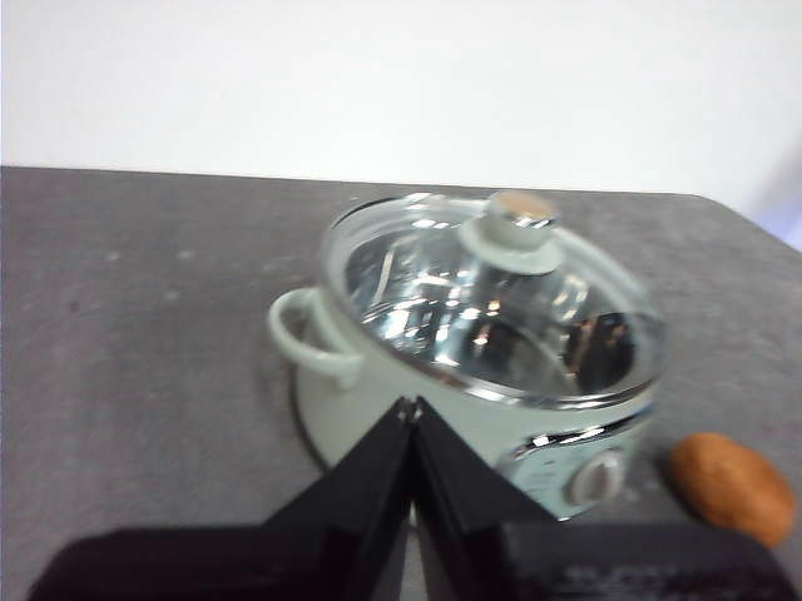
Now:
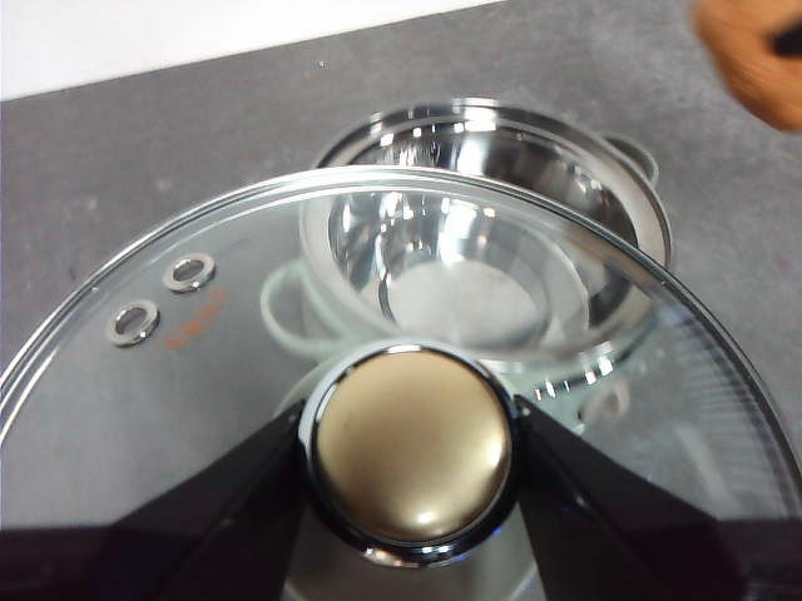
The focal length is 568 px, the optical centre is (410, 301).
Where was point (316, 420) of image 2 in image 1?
moved
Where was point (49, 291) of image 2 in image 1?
[46, 315]
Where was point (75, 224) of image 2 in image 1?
[92, 268]
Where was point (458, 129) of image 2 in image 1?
hidden
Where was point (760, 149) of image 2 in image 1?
[742, 333]
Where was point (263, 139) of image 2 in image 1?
[288, 239]
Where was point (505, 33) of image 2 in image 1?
hidden
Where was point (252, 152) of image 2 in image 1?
[276, 246]
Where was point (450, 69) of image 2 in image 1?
hidden
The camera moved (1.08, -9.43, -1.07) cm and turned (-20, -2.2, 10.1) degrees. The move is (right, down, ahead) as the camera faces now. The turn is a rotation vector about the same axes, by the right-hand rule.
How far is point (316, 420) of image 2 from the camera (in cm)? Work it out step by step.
Same point in image 1: it moved, so can't triangulate
Depth ≈ 11.0 cm
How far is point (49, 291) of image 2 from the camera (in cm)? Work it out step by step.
Same point in image 1: (46, 315)
Lens distortion: small
Corrected for the turn = (46, 315) rotated by (20, 2.2, -10.1) degrees = (55, 178)
Shift in y = 178 - 291 = -113 px
Pixels from centre = 178 - 301 = -123 px
Depth = (focal length * move down - pixels from centre * move ahead) / shift = (568 * (-9.43) - (-123) * (-1.07)) / (-113) = (-5356.24 - 131.61) / (-113) = -5487.85 / (-113) = 48.6 cm
